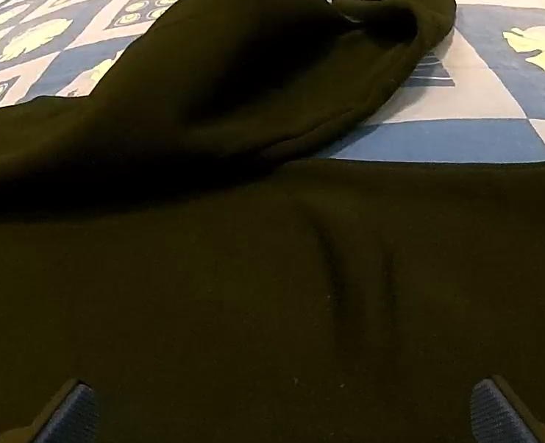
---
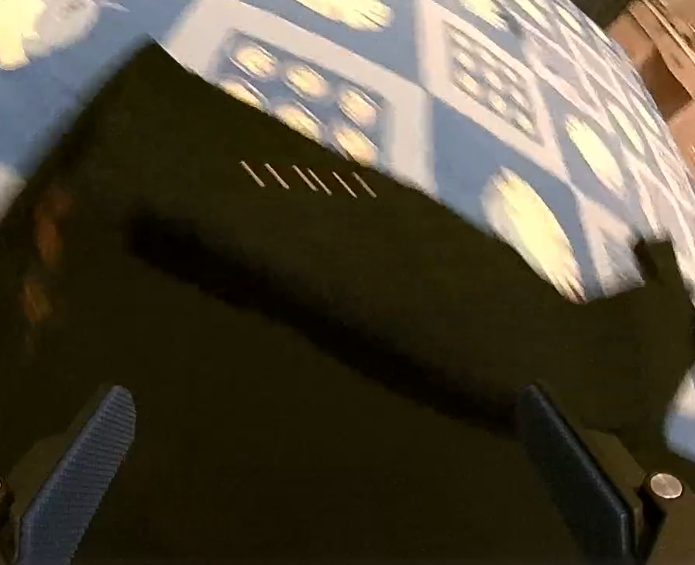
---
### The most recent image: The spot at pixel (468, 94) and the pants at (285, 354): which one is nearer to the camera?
pants at (285, 354)

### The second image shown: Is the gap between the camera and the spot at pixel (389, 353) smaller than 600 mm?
yes

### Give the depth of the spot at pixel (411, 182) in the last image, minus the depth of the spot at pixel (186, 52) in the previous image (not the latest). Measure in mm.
77

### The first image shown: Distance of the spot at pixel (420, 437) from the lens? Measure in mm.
142

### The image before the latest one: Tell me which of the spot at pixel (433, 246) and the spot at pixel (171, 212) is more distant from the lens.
spot at pixel (171, 212)

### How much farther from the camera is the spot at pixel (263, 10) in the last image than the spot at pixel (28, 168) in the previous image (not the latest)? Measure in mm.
108

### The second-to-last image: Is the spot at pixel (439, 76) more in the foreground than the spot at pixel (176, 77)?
no

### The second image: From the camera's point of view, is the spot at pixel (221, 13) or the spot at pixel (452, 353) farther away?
spot at pixel (221, 13)

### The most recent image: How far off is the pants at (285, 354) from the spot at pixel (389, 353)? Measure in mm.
59

